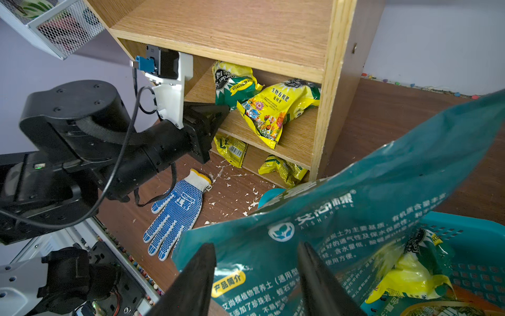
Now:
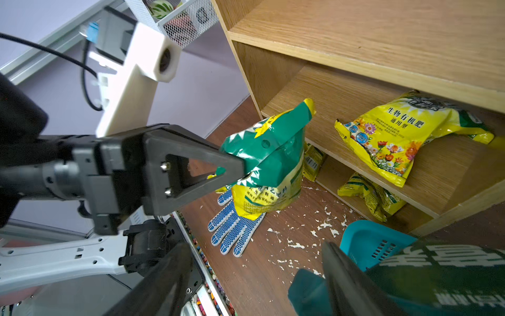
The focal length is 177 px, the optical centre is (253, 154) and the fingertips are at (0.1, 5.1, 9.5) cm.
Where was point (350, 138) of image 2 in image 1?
[245, 115]
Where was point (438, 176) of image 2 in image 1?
[310, 138]
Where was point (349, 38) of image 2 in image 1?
[206, 30]
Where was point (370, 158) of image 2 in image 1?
[256, 129]
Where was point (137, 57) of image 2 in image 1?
out of view
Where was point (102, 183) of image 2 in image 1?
out of view
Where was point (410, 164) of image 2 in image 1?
[280, 130]
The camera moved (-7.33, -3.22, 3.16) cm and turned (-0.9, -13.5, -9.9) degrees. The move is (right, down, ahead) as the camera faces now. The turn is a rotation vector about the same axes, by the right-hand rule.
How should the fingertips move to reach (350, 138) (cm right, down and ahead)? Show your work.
Match in image 1: (245, 115)
Lens distortion: small
Without the rotation = (245, 115) rotated by (0.9, 13.5, 9.9) degrees = (294, 114)
Disparity in x = 294 - 350 = -56 px
Pixels from centre = 294 - 253 = 41 px
Depth = (focal length · move right - pixels from centre · move ahead) / disparity = (177 · (-7.33) - 41 · 3.16) / (-56) = (-1297.41 - 129.56) / (-56) = -1426.97 / (-56) = 25.5 cm
Right of the camera = (x - centre x) · depth / focal length = (350 - 253) · 25.5 / 177 = 14.0 cm
Down from the camera = (y - centre y) · depth / focal length = (138 - 154) · 25.5 / 177 = -2.3 cm
From the fingertips = (right, down, depth) - fingertips = (14.0, -2.3, 25.5) - (0.1, 5.1, 9.5) = (13.9, -7.4, 16.0) cm
Between the fingers? no
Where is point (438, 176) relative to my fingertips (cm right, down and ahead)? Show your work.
Match in image 1: (310, 138)
Lens distortion: small
Without the rotation = (310, 138) rotated by (0.9, 13.5, 9.9) degrees = (363, 148)
Disparity in x = 363 - 438 = -75 px
Pixels from centre = 363 - 253 = 110 px
Depth = (focal length · move right - pixels from centre · move ahead) / disparity = (177 · (-7.33) - 110 · 3.16) / (-75) = (-1297.41 - 347.6) / (-75) = -1645.01 / (-75) = 21.9 cm
Right of the camera ≈ 23.0 cm
Down from the camera ≈ 2.5 cm
From the fingertips = (right, down, depth) - fingertips = (23.0, 2.5, 21.9) - (0.1, 5.1, 9.5) = (22.9, -2.6, 12.4) cm
Between the fingers? no
